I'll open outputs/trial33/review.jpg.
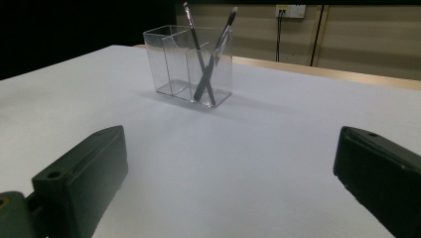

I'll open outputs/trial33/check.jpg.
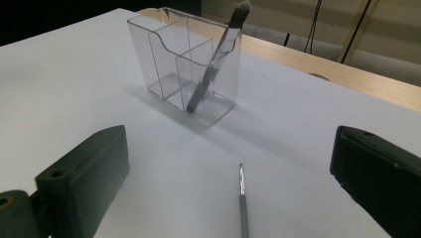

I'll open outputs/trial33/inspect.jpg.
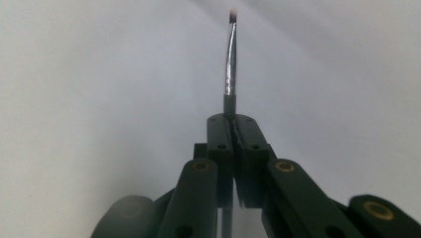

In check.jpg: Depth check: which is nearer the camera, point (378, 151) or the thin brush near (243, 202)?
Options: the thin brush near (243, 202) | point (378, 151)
point (378, 151)
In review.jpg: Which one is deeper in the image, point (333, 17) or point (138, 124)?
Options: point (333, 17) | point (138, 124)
point (333, 17)
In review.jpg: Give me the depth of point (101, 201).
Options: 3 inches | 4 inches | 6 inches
3 inches
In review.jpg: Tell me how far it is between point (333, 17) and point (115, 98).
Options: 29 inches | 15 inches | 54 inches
54 inches
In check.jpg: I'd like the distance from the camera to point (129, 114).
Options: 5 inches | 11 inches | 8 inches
11 inches
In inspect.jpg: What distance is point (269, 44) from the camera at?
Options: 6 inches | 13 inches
6 inches
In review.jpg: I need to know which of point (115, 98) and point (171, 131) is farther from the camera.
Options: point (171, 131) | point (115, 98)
point (115, 98)
